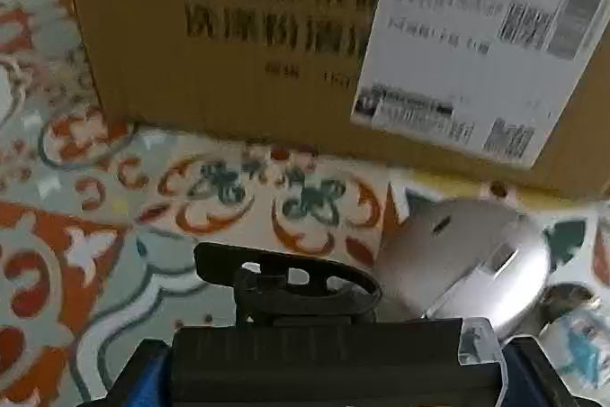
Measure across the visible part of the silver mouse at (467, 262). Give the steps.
Actual span: about 5.5 cm
Edges: (382, 244), (547, 279)
Apparent span = sqrt((547 - 382)^2 + (279 - 244)^2) = 169 px
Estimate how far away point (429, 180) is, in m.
0.228
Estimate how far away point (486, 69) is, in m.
0.187
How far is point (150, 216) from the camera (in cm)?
20.5
